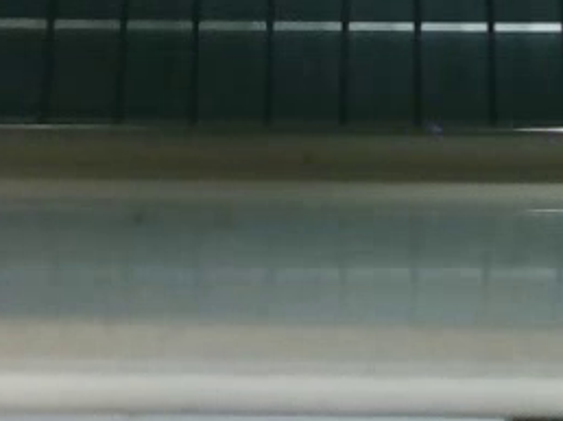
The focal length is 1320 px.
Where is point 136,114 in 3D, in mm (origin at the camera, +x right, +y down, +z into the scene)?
(-48, -32, 443)

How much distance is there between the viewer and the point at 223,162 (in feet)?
1.360

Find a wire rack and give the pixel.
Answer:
[426, 27]

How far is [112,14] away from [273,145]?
0.277 ft

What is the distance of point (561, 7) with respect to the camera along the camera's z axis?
0.447 metres

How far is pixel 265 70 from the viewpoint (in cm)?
44.7

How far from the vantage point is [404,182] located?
1.344 feet

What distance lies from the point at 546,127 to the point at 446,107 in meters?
0.034

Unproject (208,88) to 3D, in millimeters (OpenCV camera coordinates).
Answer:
(-25, -41, 446)

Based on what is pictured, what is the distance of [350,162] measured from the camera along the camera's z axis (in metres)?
0.412

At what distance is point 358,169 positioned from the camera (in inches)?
16.21

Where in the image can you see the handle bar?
(339, 367)

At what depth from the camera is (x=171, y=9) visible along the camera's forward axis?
45.6cm

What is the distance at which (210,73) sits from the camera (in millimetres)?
448
